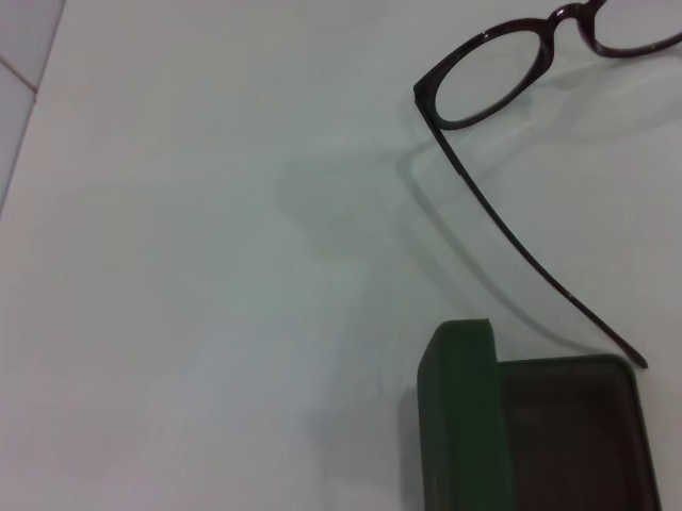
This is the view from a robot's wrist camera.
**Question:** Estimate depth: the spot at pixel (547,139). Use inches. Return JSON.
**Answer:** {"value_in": 11.9}

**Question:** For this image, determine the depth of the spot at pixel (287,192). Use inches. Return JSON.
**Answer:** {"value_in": 13.0}

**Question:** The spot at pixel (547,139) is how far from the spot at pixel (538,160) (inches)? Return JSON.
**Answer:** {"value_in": 0.4}

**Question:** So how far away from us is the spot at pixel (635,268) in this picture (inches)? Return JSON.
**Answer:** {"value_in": 10.6}

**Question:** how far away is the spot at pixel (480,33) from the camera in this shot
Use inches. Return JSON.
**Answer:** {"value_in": 13.2}

